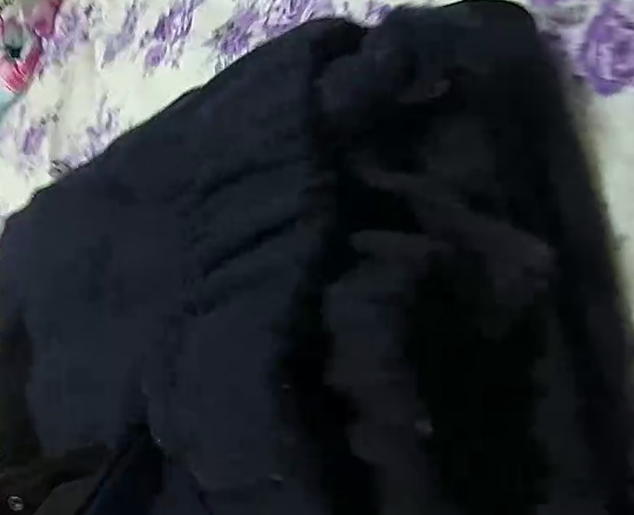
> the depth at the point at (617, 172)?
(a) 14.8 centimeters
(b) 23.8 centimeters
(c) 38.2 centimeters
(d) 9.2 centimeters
d
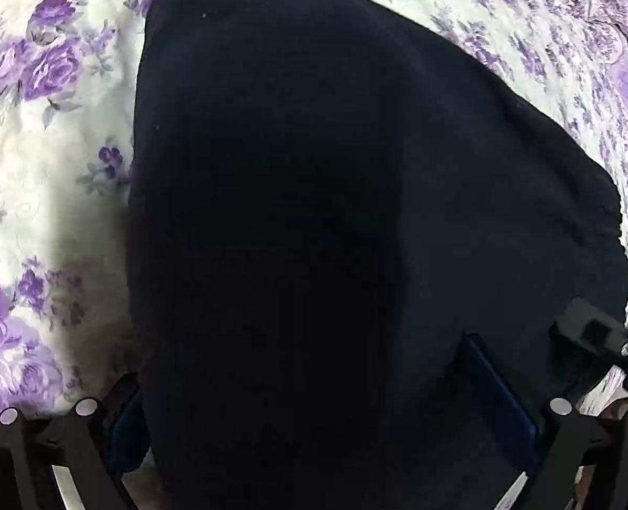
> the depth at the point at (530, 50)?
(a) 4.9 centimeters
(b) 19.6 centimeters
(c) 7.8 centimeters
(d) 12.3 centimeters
b
